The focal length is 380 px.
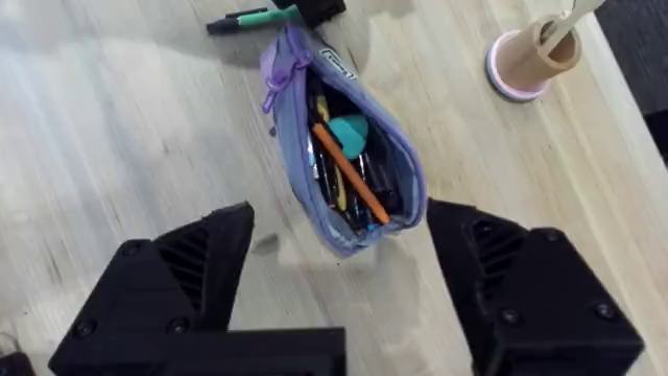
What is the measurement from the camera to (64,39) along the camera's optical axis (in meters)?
0.364

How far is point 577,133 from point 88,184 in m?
0.527

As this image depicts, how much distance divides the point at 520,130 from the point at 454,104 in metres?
0.084

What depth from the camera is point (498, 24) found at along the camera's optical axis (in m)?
0.448

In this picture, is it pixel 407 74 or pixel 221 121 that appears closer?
pixel 221 121

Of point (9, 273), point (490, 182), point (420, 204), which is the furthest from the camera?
point (490, 182)

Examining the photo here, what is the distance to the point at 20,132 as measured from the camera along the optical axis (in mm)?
348

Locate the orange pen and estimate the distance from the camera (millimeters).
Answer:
(350,172), 352 millimeters

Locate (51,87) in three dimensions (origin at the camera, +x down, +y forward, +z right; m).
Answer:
(-0.090, 0.357, -0.269)

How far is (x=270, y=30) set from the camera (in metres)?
0.399

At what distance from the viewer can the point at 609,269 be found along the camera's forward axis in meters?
0.437

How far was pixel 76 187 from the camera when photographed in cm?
35.1

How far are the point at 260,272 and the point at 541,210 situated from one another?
12.40 inches

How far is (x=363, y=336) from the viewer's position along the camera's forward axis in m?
0.381

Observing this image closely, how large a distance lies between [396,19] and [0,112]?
15.68 inches

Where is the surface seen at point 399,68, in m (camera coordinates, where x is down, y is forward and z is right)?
(-0.126, 0.420, 0.067)

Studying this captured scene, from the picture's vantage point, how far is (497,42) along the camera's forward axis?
0.427 meters

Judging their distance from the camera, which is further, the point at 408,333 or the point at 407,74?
the point at 407,74
